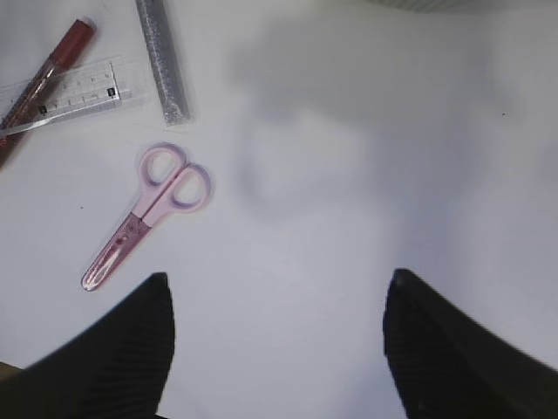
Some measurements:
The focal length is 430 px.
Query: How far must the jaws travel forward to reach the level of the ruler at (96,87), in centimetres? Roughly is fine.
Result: 19
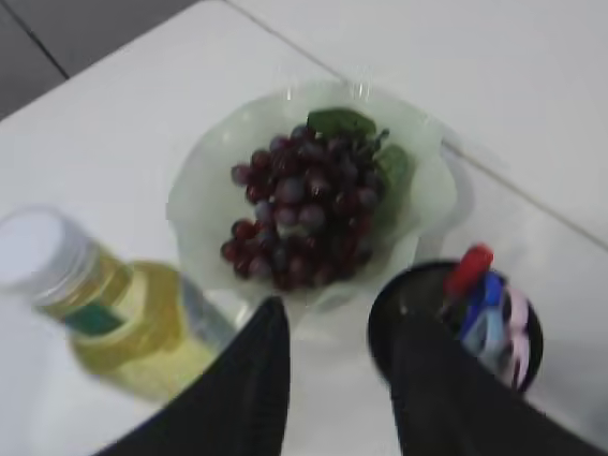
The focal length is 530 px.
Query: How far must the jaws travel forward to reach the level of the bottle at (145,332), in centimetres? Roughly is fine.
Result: 11
